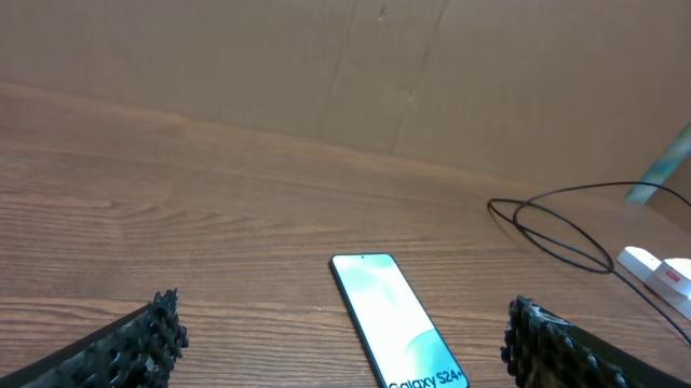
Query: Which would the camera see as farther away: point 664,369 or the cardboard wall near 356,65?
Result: I'd go with the cardboard wall near 356,65.
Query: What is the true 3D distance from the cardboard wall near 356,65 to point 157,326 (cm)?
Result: Roughly 55.8 cm.
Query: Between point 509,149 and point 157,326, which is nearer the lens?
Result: Point 157,326.
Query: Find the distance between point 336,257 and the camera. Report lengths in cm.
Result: 36.7 cm from the camera.
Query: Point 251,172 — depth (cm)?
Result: Its depth is about 47.5 cm.
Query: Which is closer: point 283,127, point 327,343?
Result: It looks like point 327,343 is nearer.
